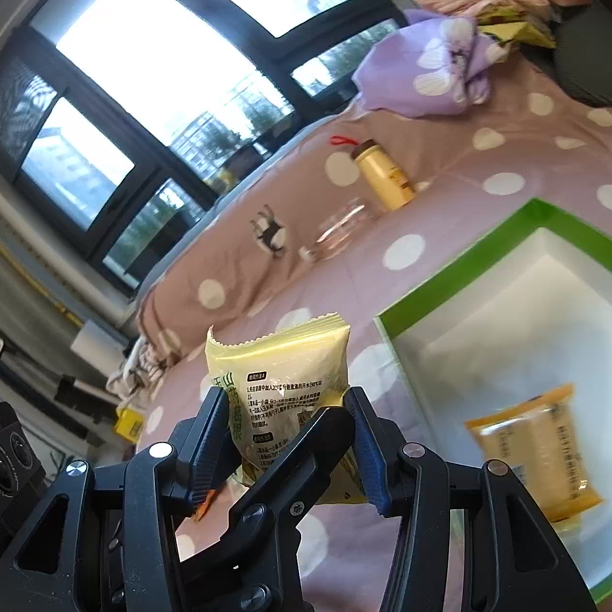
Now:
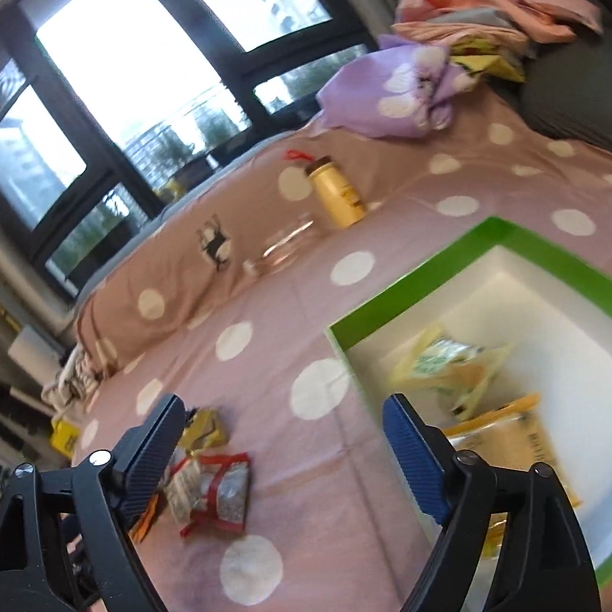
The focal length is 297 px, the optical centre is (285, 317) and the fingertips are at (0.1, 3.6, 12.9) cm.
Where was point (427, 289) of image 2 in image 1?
[473, 274]
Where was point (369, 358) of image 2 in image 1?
[419, 343]
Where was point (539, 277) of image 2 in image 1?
[582, 262]
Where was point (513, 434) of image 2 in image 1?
[543, 426]
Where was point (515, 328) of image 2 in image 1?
[560, 314]
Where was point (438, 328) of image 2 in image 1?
[487, 312]
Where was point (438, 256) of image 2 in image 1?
[481, 241]
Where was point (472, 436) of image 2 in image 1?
[503, 426]
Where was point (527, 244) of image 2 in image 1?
[569, 227]
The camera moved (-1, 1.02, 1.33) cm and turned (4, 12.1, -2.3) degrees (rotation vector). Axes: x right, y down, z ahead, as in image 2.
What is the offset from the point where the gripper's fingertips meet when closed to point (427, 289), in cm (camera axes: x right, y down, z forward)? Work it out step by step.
In image 1: (473, 274)
Lens distortion: too large to triangulate
Depth ≈ 24.7 cm
Right of the camera ≈ 12.9 cm
Down from the camera ≈ -2.5 cm
From the fingertips = (right, down, depth) - fingertips = (12.9, -2.5, 24.7) - (0.1, 3.6, 12.9) = (12.8, -6.1, 11.8) cm
Between the fingers? no
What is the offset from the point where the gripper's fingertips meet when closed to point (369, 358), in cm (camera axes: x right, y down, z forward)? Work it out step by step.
In image 1: (419, 343)
Lens distortion: too large to triangulate
Depth ≈ 27.4 cm
Right of the camera ≈ 8.0 cm
Down from the camera ≈ 3.9 cm
From the fingertips = (right, down, depth) - fingertips = (8.0, 3.9, 27.4) - (0.1, 3.6, 12.9) = (7.9, 0.3, 14.5) cm
Between the fingers? no
